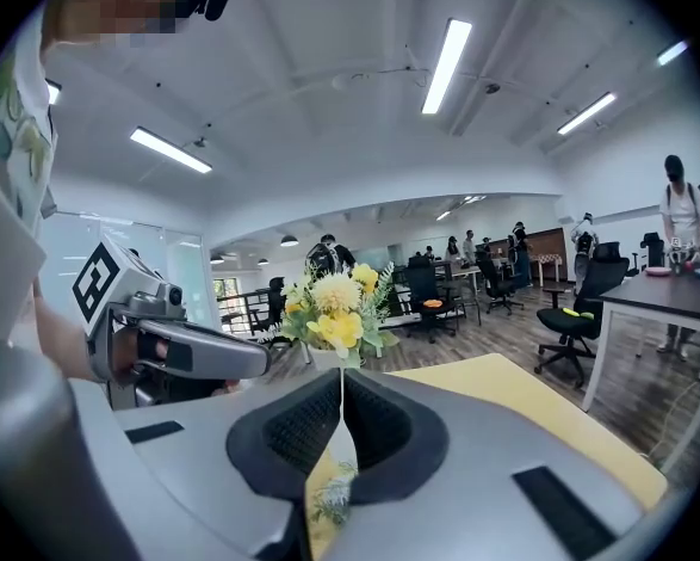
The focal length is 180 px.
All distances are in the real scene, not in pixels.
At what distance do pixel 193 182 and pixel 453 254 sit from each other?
21.477ft

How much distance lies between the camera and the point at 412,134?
3013mm

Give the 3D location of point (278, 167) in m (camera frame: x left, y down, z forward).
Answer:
(1.468, -2.348, 3.245)

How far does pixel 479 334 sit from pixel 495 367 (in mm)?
2243

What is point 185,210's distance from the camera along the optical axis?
278.0cm

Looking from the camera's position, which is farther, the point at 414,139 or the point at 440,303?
the point at 414,139

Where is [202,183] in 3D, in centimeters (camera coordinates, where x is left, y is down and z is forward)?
(335.0, -223.1, 311.2)

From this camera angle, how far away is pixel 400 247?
5550 mm

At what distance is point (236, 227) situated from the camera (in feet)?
11.097

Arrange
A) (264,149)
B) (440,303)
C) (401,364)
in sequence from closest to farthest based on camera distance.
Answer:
(401,364) → (440,303) → (264,149)

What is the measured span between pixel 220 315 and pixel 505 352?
5.091 metres

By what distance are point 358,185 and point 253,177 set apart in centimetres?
227.4

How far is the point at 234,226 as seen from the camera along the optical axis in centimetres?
338.5

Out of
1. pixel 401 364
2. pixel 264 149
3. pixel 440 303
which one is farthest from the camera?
pixel 264 149

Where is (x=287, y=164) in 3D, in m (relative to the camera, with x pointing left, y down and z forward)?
(1.257, -2.398, 3.228)

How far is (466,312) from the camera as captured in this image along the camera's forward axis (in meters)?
3.175

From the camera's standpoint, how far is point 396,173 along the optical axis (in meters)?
3.136

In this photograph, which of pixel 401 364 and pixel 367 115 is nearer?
pixel 401 364

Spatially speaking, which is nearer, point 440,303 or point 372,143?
point 440,303

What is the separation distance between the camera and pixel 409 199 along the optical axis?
319.4cm

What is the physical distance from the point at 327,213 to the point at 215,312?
3.270m

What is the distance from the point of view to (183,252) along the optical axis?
2836 millimetres

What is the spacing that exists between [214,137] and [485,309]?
5.977 metres
